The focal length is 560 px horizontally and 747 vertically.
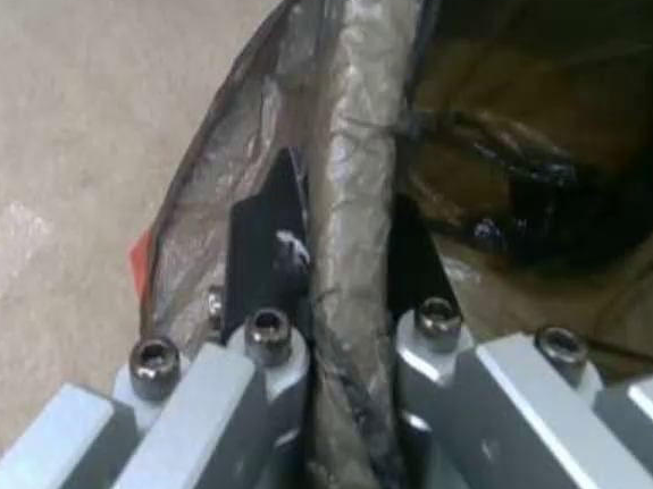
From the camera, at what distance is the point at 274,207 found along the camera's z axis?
0.409 feet

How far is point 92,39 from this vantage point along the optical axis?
1.862 ft

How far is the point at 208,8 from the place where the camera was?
2.057ft

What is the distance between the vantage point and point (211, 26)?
2.028 feet

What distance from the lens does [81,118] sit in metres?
0.528

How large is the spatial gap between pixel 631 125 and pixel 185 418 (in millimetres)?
240

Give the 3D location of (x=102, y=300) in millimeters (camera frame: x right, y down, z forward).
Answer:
(-192, 37, 461)

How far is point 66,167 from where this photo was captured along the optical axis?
19.78 inches

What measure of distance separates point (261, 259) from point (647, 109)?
20.5cm

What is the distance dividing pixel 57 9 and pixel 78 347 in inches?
11.93

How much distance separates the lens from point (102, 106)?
1.769ft

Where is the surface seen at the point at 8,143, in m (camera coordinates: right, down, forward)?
(-0.304, -0.072, 0.494)

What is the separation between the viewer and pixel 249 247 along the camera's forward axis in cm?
11.7

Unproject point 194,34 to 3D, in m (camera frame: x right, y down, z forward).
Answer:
(-0.148, -0.177, 0.608)

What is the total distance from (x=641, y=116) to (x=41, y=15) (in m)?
0.556

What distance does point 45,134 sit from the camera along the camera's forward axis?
0.510m
